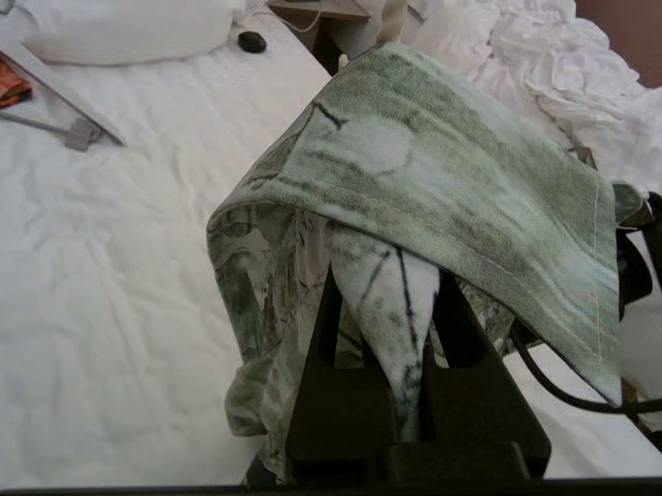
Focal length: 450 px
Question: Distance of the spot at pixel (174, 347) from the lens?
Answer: About 493 millimeters

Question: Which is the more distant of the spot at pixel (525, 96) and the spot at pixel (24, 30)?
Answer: The spot at pixel (525, 96)

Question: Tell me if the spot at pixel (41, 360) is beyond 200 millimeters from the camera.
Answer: Yes

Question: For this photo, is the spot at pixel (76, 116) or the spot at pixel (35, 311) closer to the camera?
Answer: The spot at pixel (35, 311)

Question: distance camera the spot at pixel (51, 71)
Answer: About 723 millimeters

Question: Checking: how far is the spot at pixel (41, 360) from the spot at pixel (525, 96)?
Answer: About 1277 millimeters

